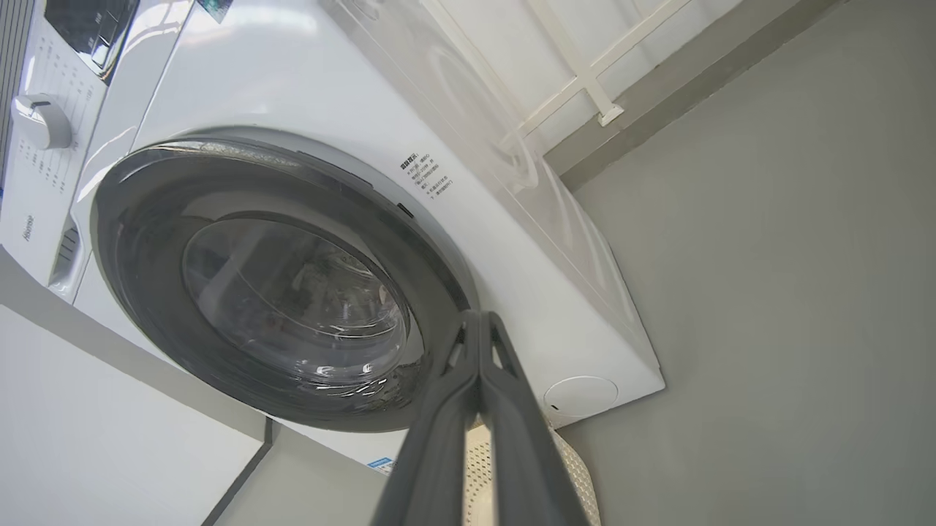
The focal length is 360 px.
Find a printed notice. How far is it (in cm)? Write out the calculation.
Location: (420, 166)
Edge pixels: (411, 155), (442, 193)
Size in pixels = sqrt((442 - 411)^2 + (193 - 155)^2) = 49 px
Physical size: about 4.6 cm
Distance from the camera = focal length * physical size / size in pixels = 360 * 4.6 / 49 = 33.8 cm
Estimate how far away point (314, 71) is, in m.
0.296
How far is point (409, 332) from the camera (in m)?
0.421
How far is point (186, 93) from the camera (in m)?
0.314
